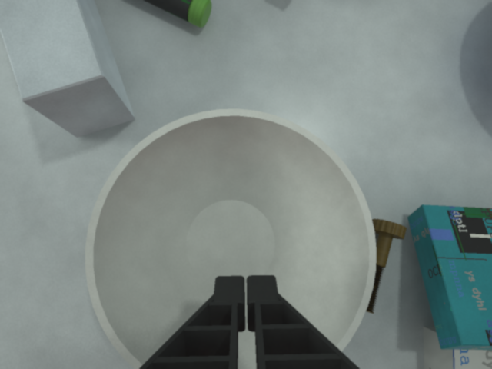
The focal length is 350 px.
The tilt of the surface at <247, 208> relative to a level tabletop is 1 degree.
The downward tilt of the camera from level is 81 degrees.
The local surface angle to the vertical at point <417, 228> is 0 degrees.
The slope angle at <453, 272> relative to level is 23 degrees.
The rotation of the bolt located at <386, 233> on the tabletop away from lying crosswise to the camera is 72 degrees.
